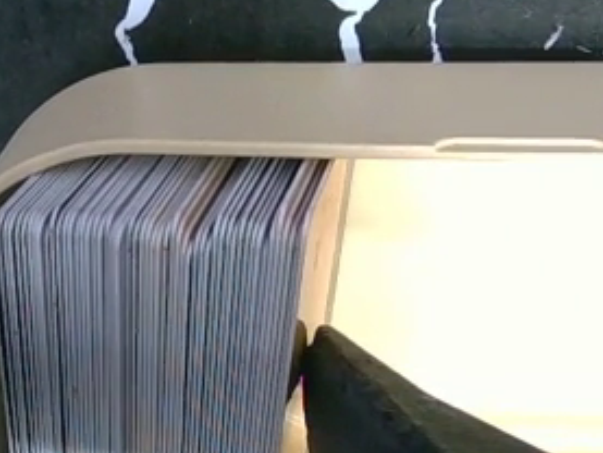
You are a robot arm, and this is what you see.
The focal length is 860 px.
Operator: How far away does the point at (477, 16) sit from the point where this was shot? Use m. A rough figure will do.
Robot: Close to 0.16 meters.
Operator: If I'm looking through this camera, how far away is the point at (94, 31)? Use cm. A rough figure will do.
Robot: About 16 centimeters from the camera.
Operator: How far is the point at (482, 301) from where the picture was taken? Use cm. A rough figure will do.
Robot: About 19 centimeters.
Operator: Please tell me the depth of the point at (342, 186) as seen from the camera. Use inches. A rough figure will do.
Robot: Approximately 7 inches.
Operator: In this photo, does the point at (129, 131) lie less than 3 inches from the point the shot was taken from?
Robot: no
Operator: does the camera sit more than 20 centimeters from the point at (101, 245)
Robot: no
